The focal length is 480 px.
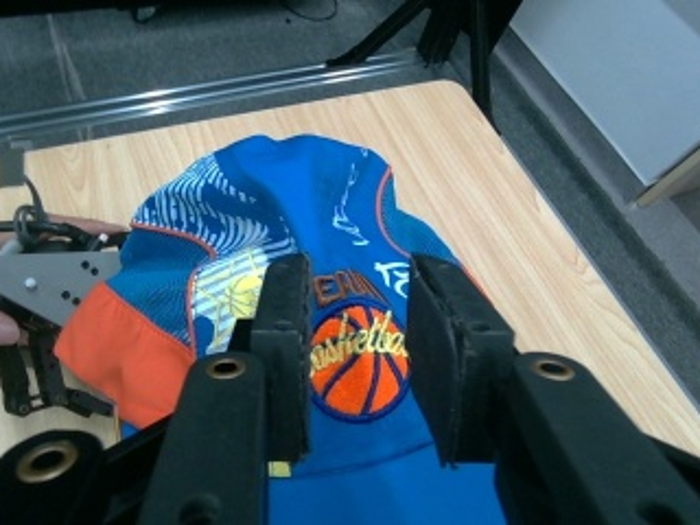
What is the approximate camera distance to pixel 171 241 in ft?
0.667

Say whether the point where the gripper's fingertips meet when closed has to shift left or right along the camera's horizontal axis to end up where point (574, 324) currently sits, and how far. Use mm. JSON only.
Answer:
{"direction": "right", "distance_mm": 219}

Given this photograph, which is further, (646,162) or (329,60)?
(329,60)

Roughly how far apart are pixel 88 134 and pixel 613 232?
4.957 feet

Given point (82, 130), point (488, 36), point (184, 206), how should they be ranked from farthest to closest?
point (488, 36) > point (82, 130) > point (184, 206)

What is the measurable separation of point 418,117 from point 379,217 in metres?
0.409

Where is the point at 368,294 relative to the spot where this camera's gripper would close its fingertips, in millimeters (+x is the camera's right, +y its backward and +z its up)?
(4, -25, -1)

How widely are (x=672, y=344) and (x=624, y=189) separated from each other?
1.568 ft

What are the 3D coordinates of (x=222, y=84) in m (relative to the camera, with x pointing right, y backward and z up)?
(-0.385, -1.397, 0.534)

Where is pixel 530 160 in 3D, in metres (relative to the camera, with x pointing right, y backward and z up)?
(0.553, -1.504, 0.314)

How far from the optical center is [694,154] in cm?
130.0

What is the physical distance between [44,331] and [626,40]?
5.097 ft

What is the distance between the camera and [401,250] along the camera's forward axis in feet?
0.629

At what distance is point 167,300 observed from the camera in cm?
16.9

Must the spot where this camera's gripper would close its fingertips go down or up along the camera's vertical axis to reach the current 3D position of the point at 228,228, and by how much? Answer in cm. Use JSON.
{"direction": "up", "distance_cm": 2.2}

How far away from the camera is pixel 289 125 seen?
52.8 cm

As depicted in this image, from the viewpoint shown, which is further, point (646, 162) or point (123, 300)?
point (646, 162)

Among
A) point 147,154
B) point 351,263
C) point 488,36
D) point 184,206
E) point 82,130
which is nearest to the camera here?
point 351,263

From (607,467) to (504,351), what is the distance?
2.3 cm

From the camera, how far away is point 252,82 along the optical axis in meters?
1.426

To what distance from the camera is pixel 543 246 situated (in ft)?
1.718

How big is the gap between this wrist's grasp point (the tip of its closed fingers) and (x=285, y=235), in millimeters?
53

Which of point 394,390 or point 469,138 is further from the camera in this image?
point 469,138

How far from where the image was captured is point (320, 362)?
0.131 m

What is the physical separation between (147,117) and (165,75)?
0.541 feet

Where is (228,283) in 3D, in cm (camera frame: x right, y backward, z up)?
(-4.0, -15.3, -0.7)

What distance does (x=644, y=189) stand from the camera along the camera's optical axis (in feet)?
4.691
